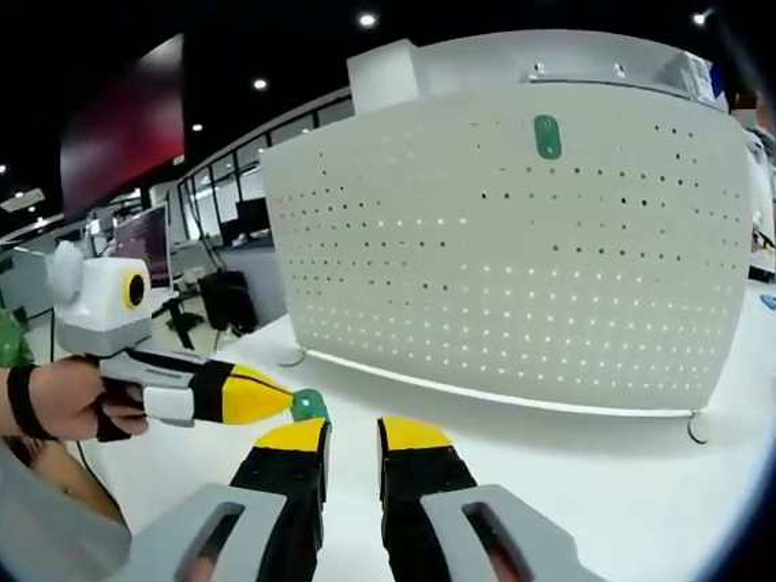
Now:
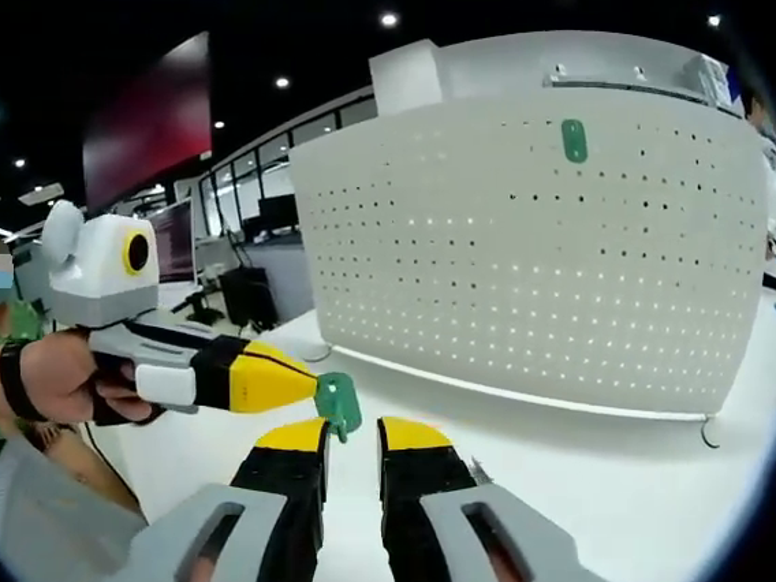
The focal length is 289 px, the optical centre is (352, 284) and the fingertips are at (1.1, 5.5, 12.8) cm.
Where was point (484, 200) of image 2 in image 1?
[456, 199]
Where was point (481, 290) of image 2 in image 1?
[453, 291]
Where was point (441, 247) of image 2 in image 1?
[412, 249]
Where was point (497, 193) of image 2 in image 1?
[469, 192]
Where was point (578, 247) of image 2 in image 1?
[553, 246]
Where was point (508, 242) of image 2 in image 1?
[481, 242]
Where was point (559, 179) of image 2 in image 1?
[532, 177]
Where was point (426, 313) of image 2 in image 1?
[398, 316]
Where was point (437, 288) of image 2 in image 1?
[408, 291]
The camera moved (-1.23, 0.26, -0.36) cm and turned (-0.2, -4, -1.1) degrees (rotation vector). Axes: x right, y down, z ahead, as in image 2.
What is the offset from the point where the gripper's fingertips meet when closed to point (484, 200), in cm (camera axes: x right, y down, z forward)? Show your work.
Match in image 1: (456, 199)
Lens distortion: too large to triangulate
Estimated depth ≈ 28.2 cm
Right of the camera ≈ 14.3 cm
Down from the camera ≈ -9.2 cm
From the fingertips = (right, down, depth) - fingertips = (14.3, -9.2, 28.2) - (1.1, 5.5, 12.8) = (13.2, -14.7, 15.4) cm
If I closed now, would that point be between the fingertips? no
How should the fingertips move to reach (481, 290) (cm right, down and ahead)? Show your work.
Match in image 1: (453, 291)
Lens distortion: small
With the camera's turn undone = (453, 291) rotated by (0.2, 4, 1.1) degrees = (476, 292)
Shift in x = 476 - 481 = -5 px, too small to triangulate
Estimated depth ≈ 31.8 cm
Right of the camera ≈ 15.2 cm
Down from the camera ≈ 0.7 cm
From the fingertips = (right, down, depth) - fingertips = (15.2, 0.7, 31.8) - (1.1, 5.5, 12.8) = (14.1, -4.8, 19.0) cm
If I closed now, would that point be between the fingertips? no
